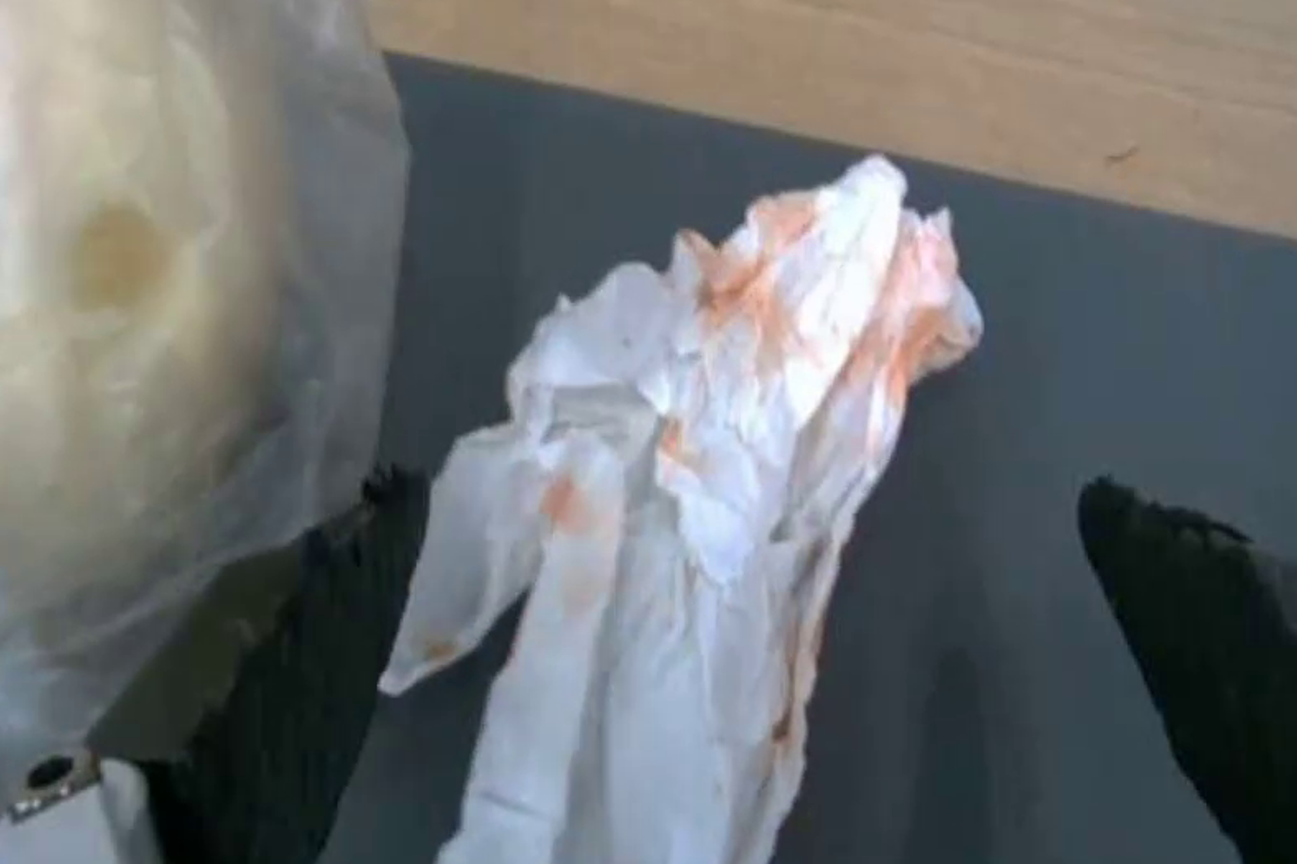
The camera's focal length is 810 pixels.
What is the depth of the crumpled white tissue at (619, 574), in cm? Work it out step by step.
Physical size ≈ 6.3 cm
Endpoints: (433, 499), (816, 653)
Apparent size = √((816 - 433)² + (653 - 499)²) = 413 px
Depth = focal length · physical size / apparent size = 810 · 6.3 / 413 = 12.4 cm
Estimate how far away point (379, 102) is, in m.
0.121
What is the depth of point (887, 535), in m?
0.151
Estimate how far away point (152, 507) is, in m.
0.088
